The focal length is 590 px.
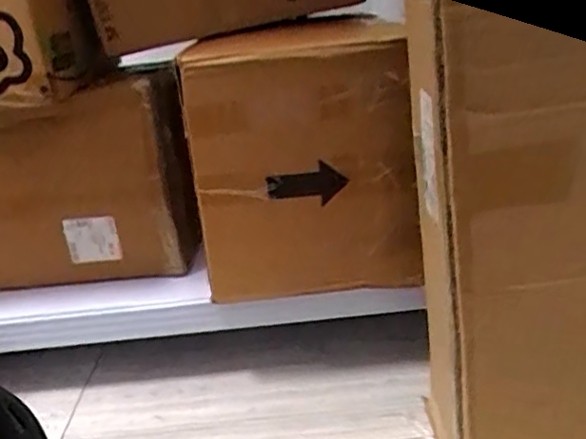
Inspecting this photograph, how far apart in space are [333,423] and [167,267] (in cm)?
35.7

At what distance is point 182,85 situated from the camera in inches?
29.50

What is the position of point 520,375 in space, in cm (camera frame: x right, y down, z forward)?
(22.9, 15.8, 59.7)

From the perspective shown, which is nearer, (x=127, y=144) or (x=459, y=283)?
(x=459, y=283)

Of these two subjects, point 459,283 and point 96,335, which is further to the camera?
point 96,335

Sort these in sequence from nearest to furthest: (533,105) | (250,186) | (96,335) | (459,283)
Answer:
(533,105), (459,283), (250,186), (96,335)

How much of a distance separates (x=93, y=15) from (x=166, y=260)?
38.4 centimetres

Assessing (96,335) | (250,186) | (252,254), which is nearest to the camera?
(250,186)

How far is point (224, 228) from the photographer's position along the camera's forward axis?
0.812 metres

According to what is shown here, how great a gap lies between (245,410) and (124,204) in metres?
0.359

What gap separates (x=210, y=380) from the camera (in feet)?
2.959

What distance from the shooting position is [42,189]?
3.025 feet

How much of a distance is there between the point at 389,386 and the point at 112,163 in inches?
20.81

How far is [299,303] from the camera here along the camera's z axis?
86.1 cm

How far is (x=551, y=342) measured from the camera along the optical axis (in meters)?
0.576

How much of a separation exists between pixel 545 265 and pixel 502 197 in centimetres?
9.8

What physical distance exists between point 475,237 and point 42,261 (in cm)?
69.6

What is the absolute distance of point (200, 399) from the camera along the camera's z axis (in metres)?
0.878

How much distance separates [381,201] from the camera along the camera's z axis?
2.589 ft

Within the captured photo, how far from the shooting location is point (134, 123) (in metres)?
0.883

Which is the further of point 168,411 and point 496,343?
point 168,411

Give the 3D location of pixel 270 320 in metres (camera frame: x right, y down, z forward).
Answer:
(-0.033, 0.151, 0.886)

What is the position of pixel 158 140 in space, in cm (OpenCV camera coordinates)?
(-20.1, -11.9, 88.7)
